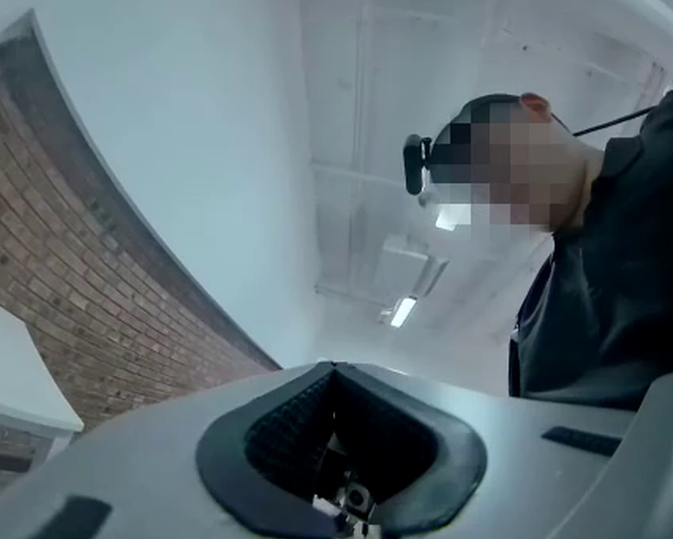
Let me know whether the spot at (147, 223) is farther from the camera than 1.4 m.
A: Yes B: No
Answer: B
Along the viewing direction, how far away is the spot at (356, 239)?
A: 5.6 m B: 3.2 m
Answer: B
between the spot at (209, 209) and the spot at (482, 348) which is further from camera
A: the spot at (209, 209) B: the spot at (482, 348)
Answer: B
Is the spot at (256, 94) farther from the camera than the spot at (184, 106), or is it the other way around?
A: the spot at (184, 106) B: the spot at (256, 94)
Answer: B
